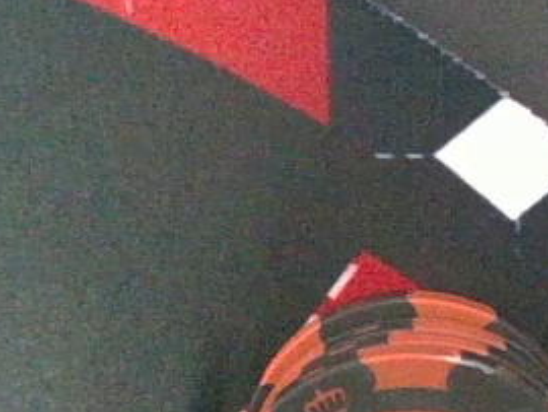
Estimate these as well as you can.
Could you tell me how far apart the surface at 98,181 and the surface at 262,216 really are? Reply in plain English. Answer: About 1.9cm.
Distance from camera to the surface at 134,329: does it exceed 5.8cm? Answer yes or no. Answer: Yes.
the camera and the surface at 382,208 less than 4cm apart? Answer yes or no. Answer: No.
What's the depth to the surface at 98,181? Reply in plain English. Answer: It's roughly 9.4cm from the lens.
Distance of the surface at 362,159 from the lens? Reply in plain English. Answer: Somewhere near 8.9cm.
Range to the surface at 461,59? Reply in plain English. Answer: That's 8.5cm.
